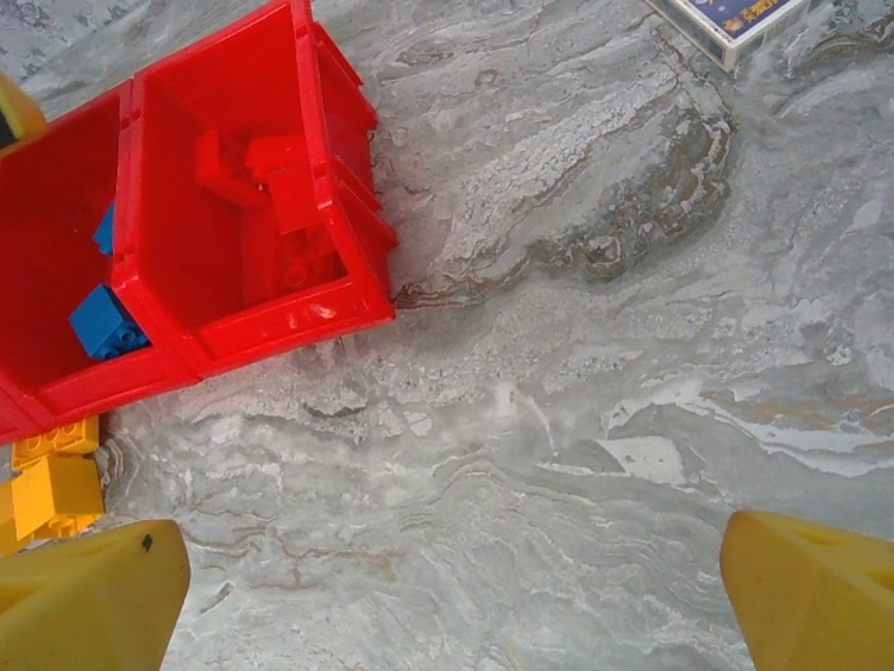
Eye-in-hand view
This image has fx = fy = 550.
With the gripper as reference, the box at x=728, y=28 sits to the right.
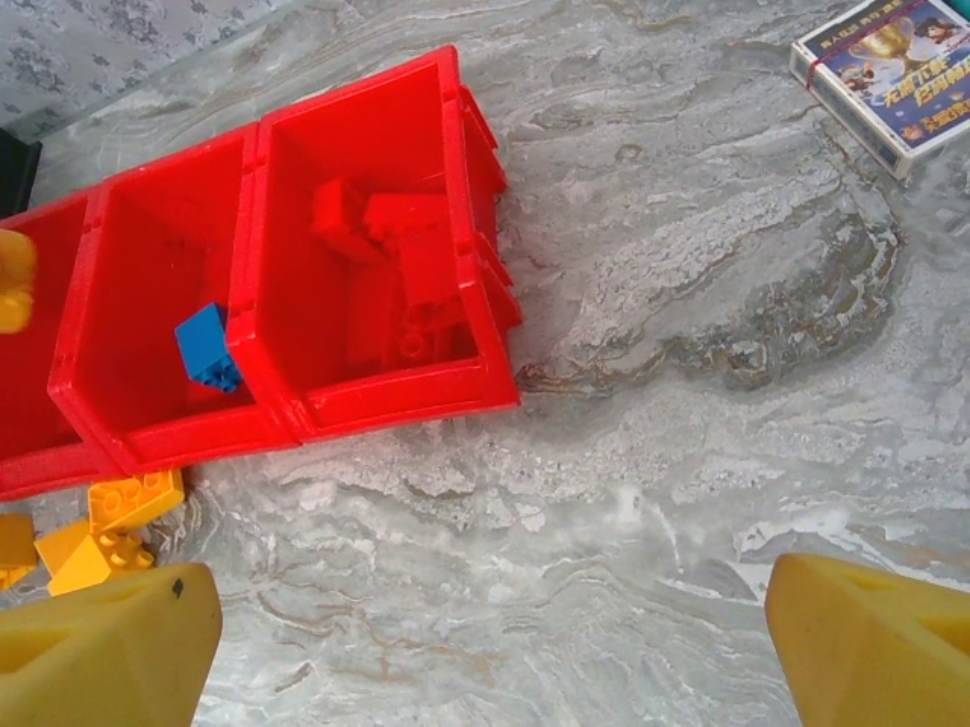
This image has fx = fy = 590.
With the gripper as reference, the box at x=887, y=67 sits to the right.
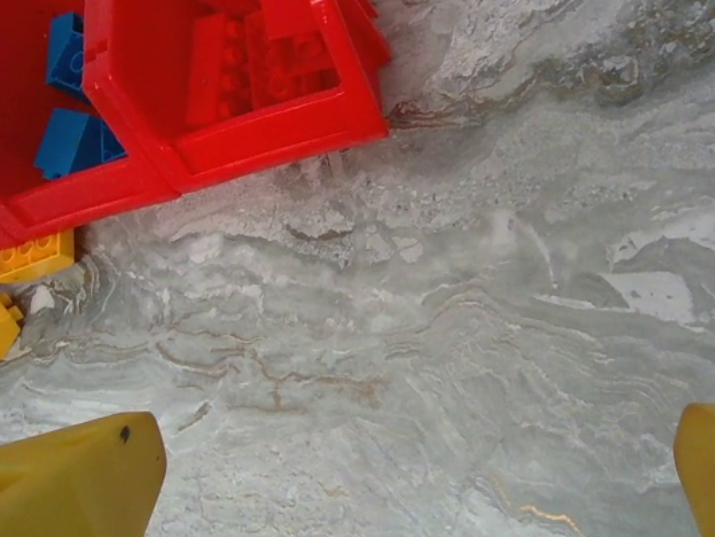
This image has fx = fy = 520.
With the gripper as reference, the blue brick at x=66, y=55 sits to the left.
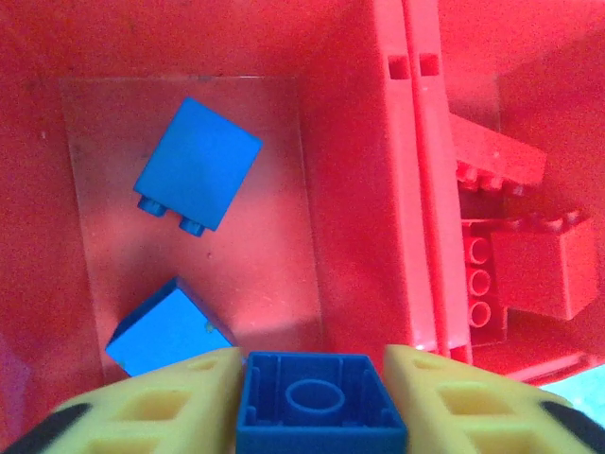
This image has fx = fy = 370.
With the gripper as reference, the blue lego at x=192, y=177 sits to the left.
